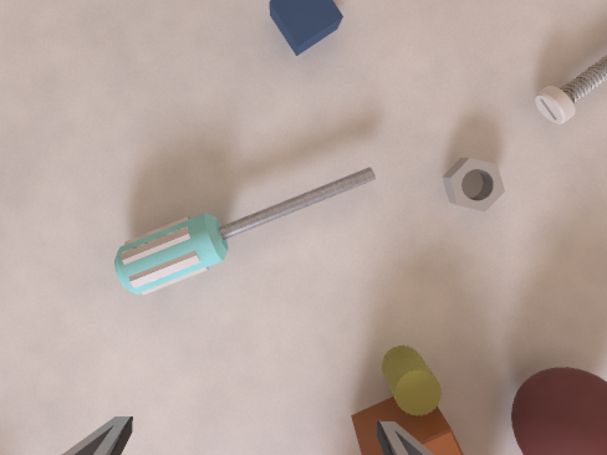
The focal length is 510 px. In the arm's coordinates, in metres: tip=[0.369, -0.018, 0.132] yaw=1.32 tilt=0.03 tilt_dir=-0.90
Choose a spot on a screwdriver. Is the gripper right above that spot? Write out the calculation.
Screwdriver: pixel (205, 240)
Spot straight below the gripper: (263, 331)
Offset right in the picture ≈ -0.022 m
Offset up in the picture ≈ 0.042 m
Picture right, in the arm's axes = (cos(yaw), sin(yaw)) = (cos(1.32), sin(1.32)) = (0.248, 0.969)
Picture up, in the arm's axes = (-sin(yaw), cos(yaw)) = (-0.969, 0.248)
Move = offset right × picture right + offset up × picture up = -0.022 × (0.248, 0.969) + 0.042 × (-0.969, 0.248) = (-0.046, -0.011) m
New position = tip + move = (0.369, -0.018) + (-0.046, -0.011) = (0.323, -0.029) m
Length of the move = √((-0.046)² + (-0.011)²) = 0.047 m
Lined up (within 0.02 m)? 0.047 ≥ 0.02, so no
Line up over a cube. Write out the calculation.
Cube: pixel (305, 14)
Spot straight below the gripper: (263, 331)
Offset right in the picture ≈ 0.014 m
Offset up in the picture ≈ 0.127 m
Picture right, in the arm's axes = (cos(yaw), sin(yaw)) = (cos(1.32), sin(1.32)) = (0.248, 0.969)
Picture up, in the arm's axes = (-sin(yaw), cos(yaw)) = (-0.969, 0.248)
Move = offset right × picture right + offset up × picture up = 0.014 × (0.248, 0.969) + 0.127 × (-0.969, 0.248) = (-0.120, 0.045) m
New position = tip + move = (0.369, -0.018) + (-0.120, 0.045) = (0.249, 0.027) m
Length of the move = √((-0.120)² + 0.045²) = 0.128 m
Lined up already (within 0.02 m)? 0.128 ≥ 0.02, so no
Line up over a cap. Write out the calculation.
Cap: pixel (411, 381)
Spot straight below the gripper: (263, 331)
Offset right in the picture ≈ 0.056 m
Offset up in the picture ≈ -0.008 m
Picture right, in the arm's axes = (cos(yaw), sin(yaw)) = (cos(1.32), sin(1.32)) = (0.248, 0.969)
Picture up, in the arm's axes = (-sin(yaw), cos(yaw)) = (-0.969, 0.248)
Move = offset right × picture right + offset up × picture up = 0.056 × (0.248, 0.969) + (-0.008) × (-0.969, 0.248) = (0.022, 0.052) m
New position = tip + move = (0.369, -0.018) + (0.022, 0.052) = (0.391, 0.034) m
Length of the move = √(0.022² + 0.052²) = 0.056 m
Lined up already (within 0.02 m)? 0.056 ≥ 0.02, so no
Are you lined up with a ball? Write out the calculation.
Ball: pixel (575, 423)
Spot straight below the gripper: (263, 331)
Offset right in the picture ≈ 0.109 m
Offset up in the picture ≈ -0.015 m
Picture right, in the arm's axes = (cos(yaw), sin(yaw)) = (cos(1.32), sin(1.32)) = (0.248, 0.969)
Picture up, in the arm's axes = (-sin(yaw), cos(yaw)) = (-0.969, 0.248)
Move = offset right × picture right + offset up × picture up = 0.109 × (0.248, 0.969) + (-0.015) × (-0.969, 0.248) = (0.042, 0.102) m
New position = tip + move = (0.369, -0.018) + (0.042, 0.102) = (0.411, 0.084) m
Length of the move = √(0.042² + 0.102²) = 0.110 m
Lined up (within 0.02 m)? 0.110 ≥ 0.02, so no
